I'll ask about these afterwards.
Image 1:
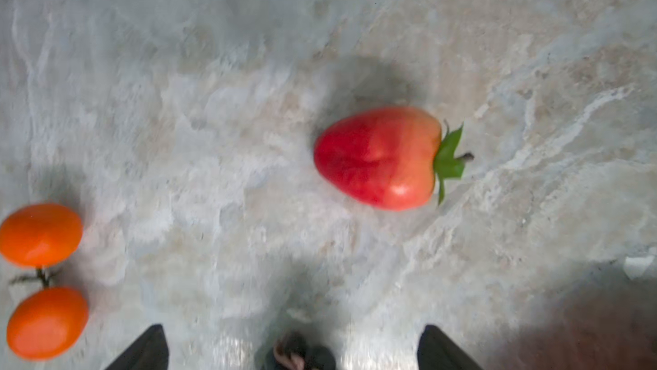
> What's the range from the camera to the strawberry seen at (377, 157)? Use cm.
17.0 centimetres
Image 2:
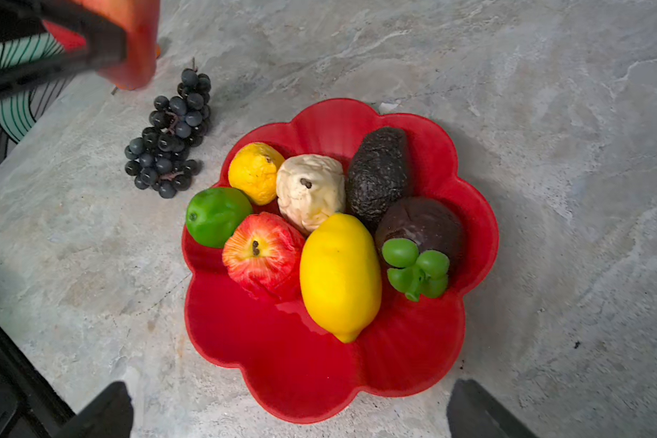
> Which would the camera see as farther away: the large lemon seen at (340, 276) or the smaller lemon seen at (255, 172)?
the smaller lemon
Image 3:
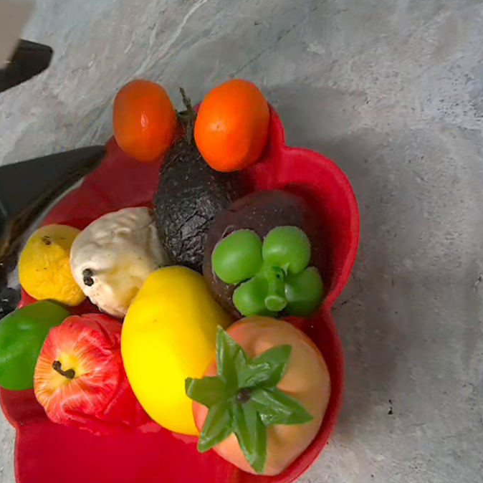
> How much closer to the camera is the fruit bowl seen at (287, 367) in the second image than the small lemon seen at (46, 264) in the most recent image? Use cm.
5.2 centimetres
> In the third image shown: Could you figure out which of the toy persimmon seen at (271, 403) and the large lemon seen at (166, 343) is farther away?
the large lemon
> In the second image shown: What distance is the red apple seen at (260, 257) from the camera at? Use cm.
28.1 centimetres
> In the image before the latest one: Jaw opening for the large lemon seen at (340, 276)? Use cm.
6.0 centimetres
